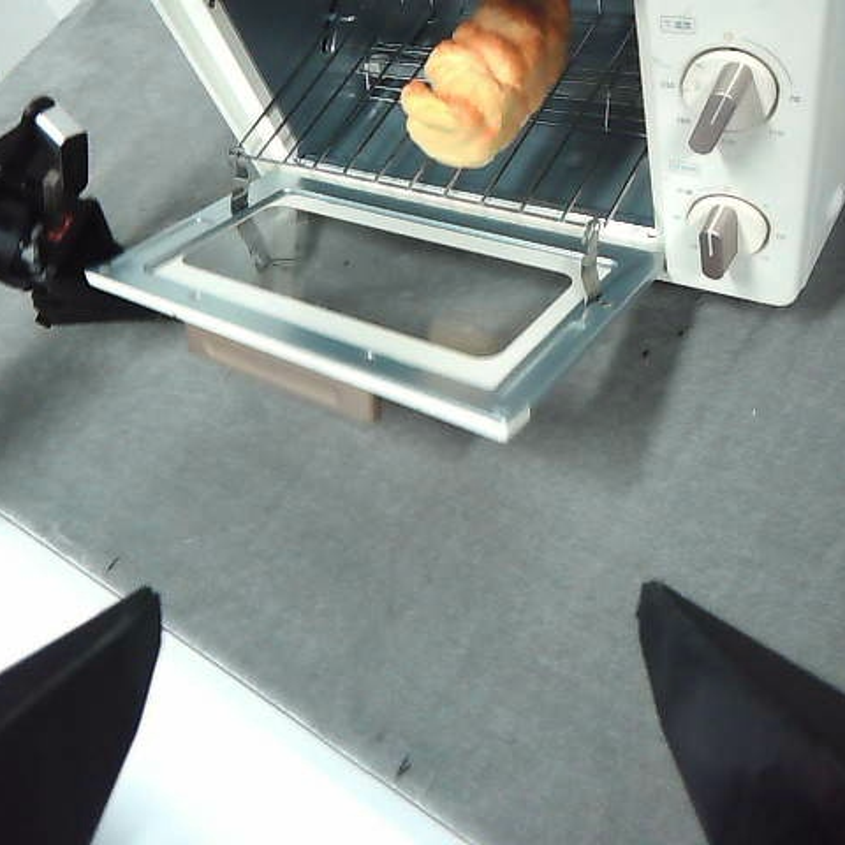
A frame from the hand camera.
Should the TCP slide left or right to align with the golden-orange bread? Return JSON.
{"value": "right"}
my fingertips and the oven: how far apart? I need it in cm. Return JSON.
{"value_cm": 26.3}
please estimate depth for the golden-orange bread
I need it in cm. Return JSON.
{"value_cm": 37.8}
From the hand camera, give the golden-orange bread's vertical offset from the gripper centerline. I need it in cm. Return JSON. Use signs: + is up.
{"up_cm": 8.8}
